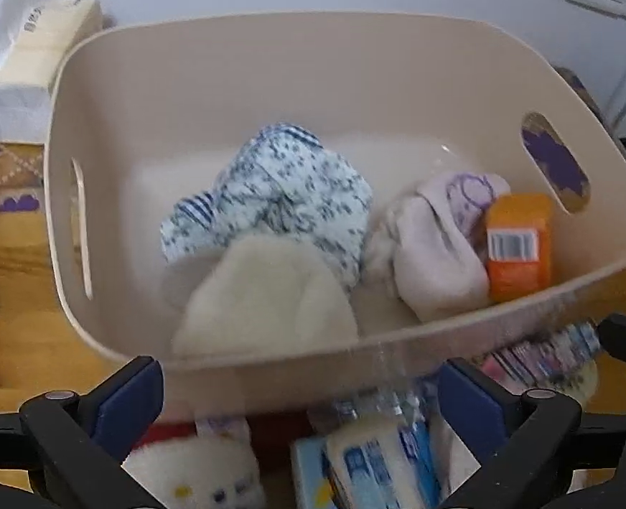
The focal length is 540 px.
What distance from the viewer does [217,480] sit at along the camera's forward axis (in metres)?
0.21

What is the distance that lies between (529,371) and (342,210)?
0.14 meters

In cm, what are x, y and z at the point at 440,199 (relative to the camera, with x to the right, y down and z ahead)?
(7.0, -3.0, 28.9)

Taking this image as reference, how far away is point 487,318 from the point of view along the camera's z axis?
0.19 meters

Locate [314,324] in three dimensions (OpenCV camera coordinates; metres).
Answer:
(0.001, 0.031, 0.238)

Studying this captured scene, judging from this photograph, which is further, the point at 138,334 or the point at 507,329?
the point at 138,334

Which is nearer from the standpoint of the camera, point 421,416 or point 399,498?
point 399,498

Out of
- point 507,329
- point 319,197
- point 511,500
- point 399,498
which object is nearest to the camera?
point 511,500

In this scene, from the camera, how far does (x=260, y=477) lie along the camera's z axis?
0.24 metres

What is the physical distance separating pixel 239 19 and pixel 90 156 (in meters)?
0.11

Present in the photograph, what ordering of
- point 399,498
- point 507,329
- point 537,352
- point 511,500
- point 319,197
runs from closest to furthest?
point 511,500 → point 399,498 → point 507,329 → point 537,352 → point 319,197

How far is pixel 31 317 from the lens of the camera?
0.907 feet

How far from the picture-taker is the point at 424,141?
1.261ft

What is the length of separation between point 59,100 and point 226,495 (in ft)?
0.62

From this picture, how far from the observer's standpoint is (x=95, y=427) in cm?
9.8

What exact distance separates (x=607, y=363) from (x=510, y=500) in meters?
0.31

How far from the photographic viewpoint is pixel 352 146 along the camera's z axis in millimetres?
371

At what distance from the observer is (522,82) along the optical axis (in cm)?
32.4

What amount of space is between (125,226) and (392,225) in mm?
155

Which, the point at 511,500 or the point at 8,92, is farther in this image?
the point at 8,92

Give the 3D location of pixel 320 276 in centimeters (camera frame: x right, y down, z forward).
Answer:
(0.4, 1.0, 25.3)

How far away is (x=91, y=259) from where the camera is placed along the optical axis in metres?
0.24

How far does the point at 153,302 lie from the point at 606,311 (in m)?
0.30
